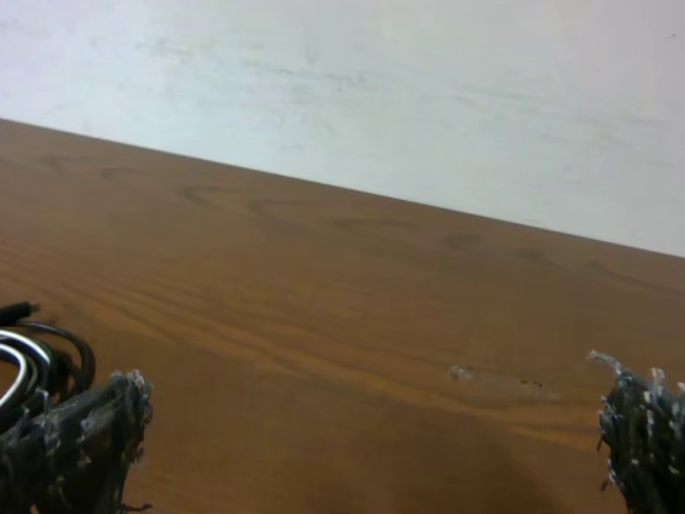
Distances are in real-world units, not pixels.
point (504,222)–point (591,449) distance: 33.8 centimetres
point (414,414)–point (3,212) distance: 46.6 centimetres
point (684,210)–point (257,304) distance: 51.3 centimetres
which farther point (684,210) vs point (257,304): point (684,210)
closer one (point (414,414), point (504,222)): point (414,414)
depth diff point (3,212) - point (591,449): 19.8 centimetres
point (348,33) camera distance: 54.2 centimetres
